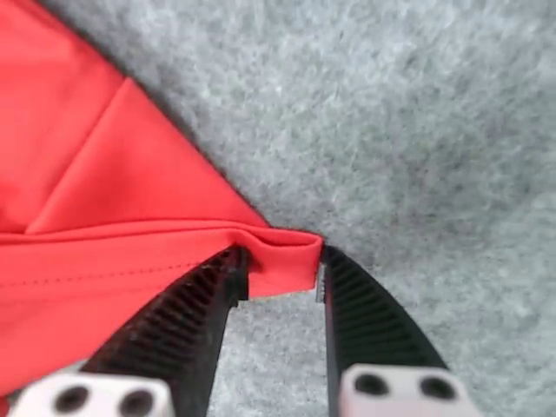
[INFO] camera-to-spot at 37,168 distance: 3.9 in
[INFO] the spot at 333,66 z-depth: 3.6 in
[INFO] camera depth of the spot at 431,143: 4.0 in
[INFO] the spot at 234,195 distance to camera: 4.3 in
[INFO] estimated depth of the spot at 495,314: 5.1 in
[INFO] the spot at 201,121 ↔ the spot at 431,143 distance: 2.3 in
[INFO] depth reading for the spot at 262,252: 4.6 in
